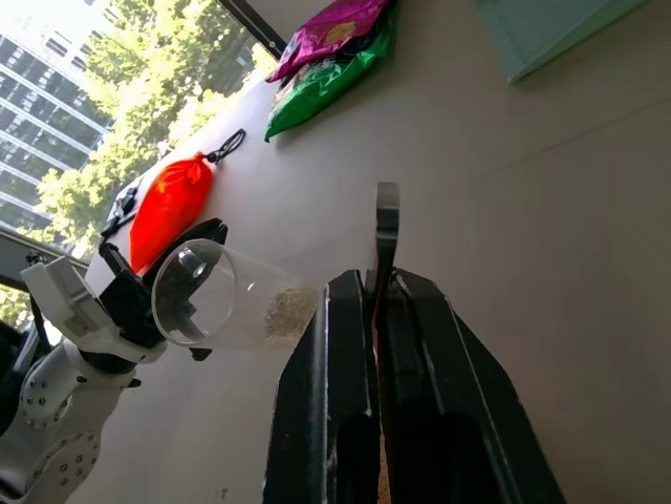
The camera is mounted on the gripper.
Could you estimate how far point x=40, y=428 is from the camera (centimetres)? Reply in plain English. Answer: It's about 29.5 cm away.
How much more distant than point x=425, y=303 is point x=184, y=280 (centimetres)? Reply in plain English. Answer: 22.6 cm farther.
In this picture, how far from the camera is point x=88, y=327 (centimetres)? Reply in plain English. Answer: That's 25.9 cm.
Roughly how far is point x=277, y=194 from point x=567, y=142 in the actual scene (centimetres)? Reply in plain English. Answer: The distance is about 31.6 cm.
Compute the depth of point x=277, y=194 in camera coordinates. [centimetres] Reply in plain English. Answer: About 49.8 cm.
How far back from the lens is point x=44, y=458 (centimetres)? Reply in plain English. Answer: Depth: 29.3 cm.
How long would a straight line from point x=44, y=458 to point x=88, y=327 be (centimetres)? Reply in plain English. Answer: Best guess: 11.7 cm.
